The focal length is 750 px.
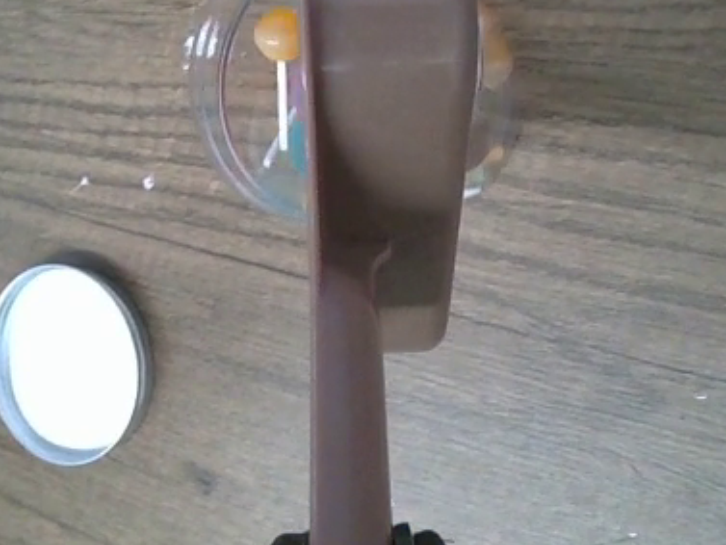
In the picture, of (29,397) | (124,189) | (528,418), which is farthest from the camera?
(29,397)

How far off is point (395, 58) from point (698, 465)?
0.18 m

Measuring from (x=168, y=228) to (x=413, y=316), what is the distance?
0.19 metres

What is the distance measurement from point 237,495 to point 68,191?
147mm

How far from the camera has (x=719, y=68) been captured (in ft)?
0.72

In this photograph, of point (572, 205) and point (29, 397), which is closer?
point (572, 205)

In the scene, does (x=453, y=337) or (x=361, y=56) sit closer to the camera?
(x=361, y=56)

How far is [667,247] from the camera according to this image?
22.6 centimetres

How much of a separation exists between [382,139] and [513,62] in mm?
154

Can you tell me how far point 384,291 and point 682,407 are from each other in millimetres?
143

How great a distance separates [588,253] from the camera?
0.24 metres

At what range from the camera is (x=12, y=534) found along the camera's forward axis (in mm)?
343

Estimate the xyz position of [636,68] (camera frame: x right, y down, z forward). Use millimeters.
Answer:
(81, -61, 228)

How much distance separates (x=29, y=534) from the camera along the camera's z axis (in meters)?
0.34

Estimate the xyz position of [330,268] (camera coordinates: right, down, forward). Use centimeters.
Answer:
(-0.5, 0.0, 10.7)

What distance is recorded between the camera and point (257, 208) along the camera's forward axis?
282mm

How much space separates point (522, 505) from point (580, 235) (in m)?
0.09

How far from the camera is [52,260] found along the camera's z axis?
32.3cm

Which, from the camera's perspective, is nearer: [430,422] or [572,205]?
[572,205]

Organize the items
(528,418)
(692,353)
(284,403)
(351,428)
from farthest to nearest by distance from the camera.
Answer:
(284,403) > (528,418) > (692,353) > (351,428)

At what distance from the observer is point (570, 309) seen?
0.24 meters

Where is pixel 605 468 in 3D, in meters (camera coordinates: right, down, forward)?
(0.076, 0.062, 0.236)

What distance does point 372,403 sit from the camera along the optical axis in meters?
0.09
